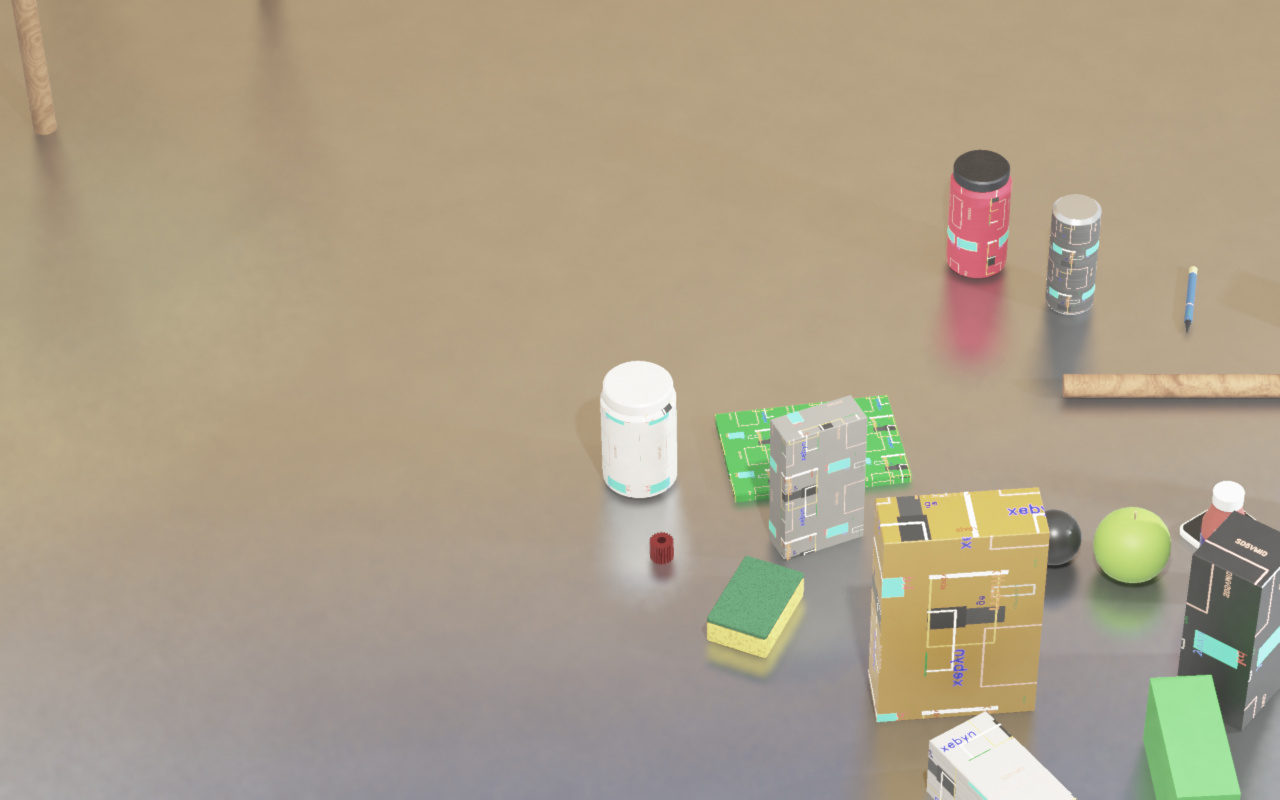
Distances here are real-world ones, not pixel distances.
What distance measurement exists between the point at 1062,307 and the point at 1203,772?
2.486 feet

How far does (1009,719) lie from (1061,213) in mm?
640

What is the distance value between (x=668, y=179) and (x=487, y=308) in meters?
0.305

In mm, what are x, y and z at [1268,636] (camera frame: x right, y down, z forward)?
(596, 224, 3220)

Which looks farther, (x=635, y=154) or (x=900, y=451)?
(x=635, y=154)

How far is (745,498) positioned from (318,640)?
473 millimetres

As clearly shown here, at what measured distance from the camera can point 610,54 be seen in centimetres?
412.6

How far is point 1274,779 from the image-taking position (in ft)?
10.589

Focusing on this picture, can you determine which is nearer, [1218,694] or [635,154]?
[1218,694]

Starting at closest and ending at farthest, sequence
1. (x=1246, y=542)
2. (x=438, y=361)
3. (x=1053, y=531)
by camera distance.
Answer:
(x=1246, y=542)
(x=1053, y=531)
(x=438, y=361)

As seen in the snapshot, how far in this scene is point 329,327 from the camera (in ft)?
12.307

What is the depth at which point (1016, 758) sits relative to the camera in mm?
3156

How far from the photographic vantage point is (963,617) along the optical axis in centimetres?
320.5

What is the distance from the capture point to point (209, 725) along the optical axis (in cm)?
330.5

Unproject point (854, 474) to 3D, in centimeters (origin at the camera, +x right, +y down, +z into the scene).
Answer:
(21.6, 7.5, 342.2)

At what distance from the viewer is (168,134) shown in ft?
13.195

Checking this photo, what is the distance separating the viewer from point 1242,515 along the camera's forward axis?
3.217 metres
